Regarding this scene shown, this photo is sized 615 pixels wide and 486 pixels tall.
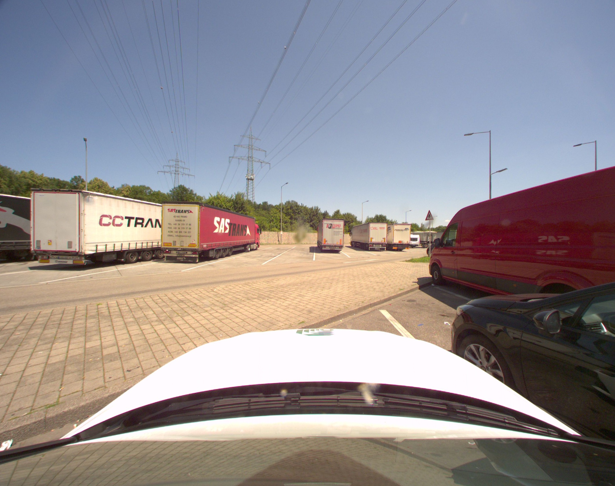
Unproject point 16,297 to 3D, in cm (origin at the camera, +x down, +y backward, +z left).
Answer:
(154, -644, 825)

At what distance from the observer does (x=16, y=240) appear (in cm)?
1363

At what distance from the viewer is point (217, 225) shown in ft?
58.3

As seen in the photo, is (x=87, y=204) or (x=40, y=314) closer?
(x=40, y=314)

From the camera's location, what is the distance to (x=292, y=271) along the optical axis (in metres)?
11.6

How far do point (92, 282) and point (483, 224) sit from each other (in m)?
13.3

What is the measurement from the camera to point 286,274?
1032 centimetres

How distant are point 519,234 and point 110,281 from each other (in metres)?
12.9

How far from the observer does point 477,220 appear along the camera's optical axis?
19.3 ft

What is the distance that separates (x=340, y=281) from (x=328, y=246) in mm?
20211

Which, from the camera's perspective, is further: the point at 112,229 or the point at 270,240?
the point at 270,240

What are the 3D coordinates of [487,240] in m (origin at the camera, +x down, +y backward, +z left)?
(-0.03, -5.46, -4.16)

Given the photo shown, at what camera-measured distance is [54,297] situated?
6.33m

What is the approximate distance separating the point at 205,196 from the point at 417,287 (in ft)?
143

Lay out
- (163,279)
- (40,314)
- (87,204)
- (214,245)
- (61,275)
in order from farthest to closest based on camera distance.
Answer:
(214,245)
(87,204)
(61,275)
(163,279)
(40,314)

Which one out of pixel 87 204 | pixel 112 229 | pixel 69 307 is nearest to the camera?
pixel 69 307

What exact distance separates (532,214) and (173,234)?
1705 centimetres

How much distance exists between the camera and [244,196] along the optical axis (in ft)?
157

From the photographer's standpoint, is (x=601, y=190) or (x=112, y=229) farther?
(x=112, y=229)

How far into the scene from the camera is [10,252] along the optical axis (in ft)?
46.6

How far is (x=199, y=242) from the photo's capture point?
15.1m

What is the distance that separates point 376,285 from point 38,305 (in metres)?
8.85

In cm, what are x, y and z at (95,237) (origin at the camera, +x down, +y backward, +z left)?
(-24, -1215, 1139)
